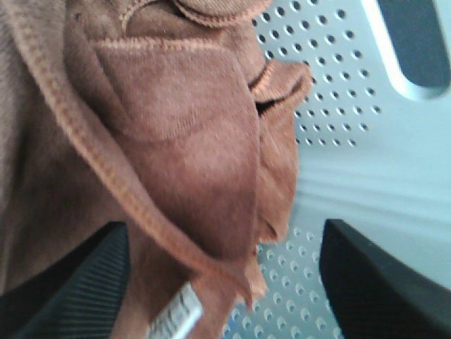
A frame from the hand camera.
Operator: To push the white tag seen at column 174, row 315 closer to the stitched hem seen at column 98, row 162, which way in the camera image should the gripper shove it, right or left?
Robot: left
Operator: From the wrist camera's view, on which side of the gripper, right or left, could another object sit without sharing the stitched hem seen at column 98, row 162's side?
Robot: right
